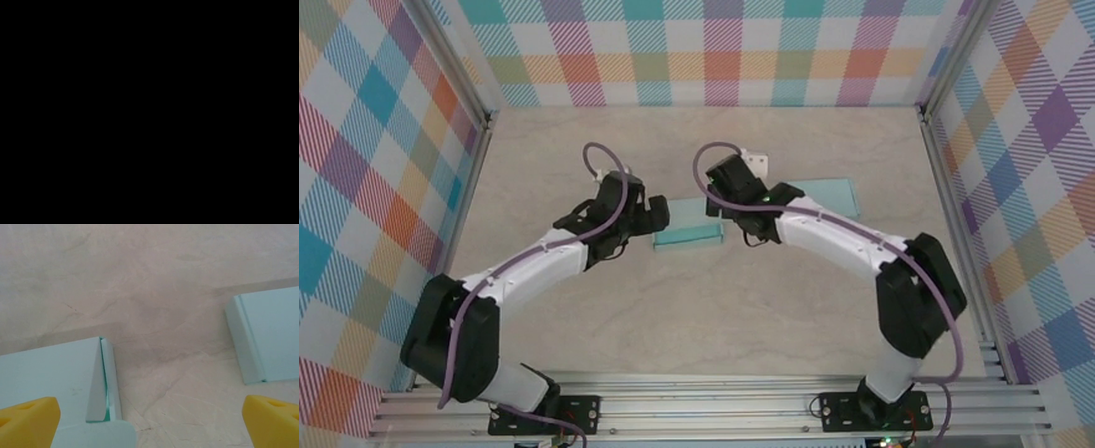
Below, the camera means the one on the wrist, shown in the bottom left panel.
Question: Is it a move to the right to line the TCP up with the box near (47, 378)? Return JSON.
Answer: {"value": false}

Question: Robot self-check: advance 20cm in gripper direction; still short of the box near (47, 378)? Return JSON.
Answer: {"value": false}

